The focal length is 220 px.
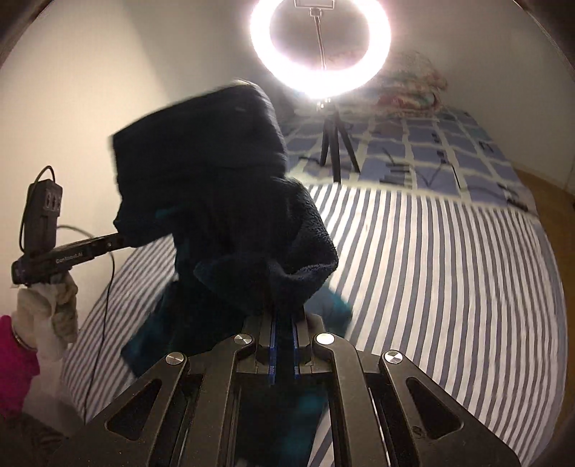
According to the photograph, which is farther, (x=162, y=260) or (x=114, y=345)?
(x=162, y=260)

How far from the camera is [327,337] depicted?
0.255ft

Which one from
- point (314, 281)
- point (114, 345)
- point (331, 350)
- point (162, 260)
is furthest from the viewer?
point (162, 260)

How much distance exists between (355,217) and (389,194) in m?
0.113

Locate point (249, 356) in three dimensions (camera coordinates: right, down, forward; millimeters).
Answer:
(-11, 44, 73)

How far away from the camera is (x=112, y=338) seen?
330 millimetres

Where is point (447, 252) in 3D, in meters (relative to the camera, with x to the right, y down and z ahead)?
(0.293, 0.028, 0.306)

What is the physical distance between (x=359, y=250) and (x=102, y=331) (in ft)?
1.876

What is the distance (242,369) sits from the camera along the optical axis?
66 mm

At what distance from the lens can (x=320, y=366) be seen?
0.225ft

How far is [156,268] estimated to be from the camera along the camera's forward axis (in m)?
0.450

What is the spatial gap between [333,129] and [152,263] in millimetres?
517

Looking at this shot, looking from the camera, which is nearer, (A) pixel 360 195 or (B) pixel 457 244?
(B) pixel 457 244

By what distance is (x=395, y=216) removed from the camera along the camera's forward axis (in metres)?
0.397

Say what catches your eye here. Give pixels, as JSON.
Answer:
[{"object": "cable", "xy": [106, 304]}]

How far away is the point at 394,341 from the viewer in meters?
0.232

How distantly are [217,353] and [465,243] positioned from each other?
1.452ft

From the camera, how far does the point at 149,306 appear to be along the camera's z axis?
37.2 centimetres
